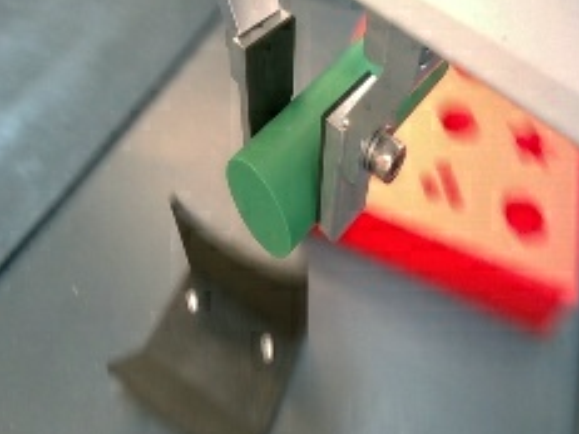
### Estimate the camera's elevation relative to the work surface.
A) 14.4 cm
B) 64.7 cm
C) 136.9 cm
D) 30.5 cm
D) 30.5 cm

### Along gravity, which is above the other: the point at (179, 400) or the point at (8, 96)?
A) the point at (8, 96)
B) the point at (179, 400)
A) the point at (8, 96)

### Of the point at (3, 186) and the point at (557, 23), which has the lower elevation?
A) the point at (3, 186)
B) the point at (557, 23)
A) the point at (3, 186)

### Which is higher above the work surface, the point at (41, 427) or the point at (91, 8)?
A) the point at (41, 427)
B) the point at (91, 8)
B) the point at (91, 8)

